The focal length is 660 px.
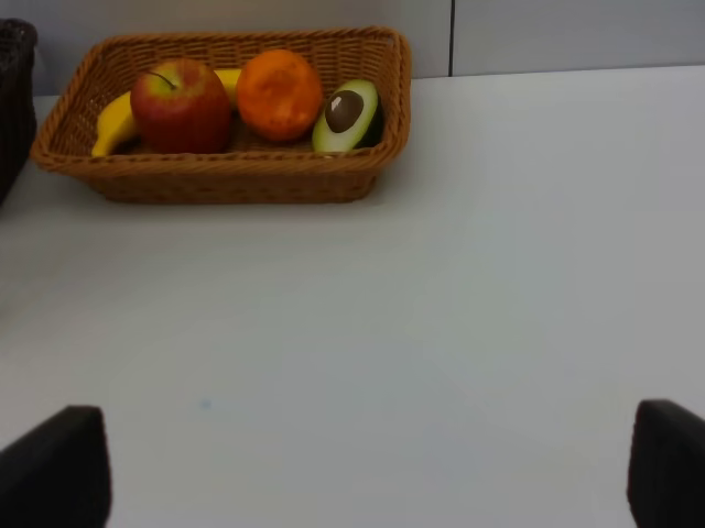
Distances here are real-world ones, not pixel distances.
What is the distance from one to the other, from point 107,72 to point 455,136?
323mm

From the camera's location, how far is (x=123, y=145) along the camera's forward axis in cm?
58.9

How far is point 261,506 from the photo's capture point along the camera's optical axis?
1.259 feet

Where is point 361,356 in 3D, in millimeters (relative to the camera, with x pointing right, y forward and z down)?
(8, 447, 60)

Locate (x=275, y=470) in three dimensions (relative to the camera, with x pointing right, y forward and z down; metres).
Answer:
(-0.045, 0.398, 0.121)

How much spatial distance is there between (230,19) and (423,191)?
25.1cm

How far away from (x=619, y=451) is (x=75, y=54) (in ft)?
1.94

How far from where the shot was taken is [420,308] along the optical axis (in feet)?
1.54

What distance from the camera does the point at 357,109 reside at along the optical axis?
538 millimetres

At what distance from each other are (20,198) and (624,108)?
0.54 meters

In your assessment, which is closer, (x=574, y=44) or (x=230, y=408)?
(x=230, y=408)

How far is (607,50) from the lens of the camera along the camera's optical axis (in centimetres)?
63.2

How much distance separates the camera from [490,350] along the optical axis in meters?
0.44

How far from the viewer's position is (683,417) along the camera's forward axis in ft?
0.35

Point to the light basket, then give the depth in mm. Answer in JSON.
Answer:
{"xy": [232, 179], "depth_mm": 516}

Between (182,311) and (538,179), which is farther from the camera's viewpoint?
(538,179)

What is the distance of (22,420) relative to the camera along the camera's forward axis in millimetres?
435

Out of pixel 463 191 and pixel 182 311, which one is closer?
pixel 182 311

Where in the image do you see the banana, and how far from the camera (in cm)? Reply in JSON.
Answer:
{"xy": [111, 123], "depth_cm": 55.7}
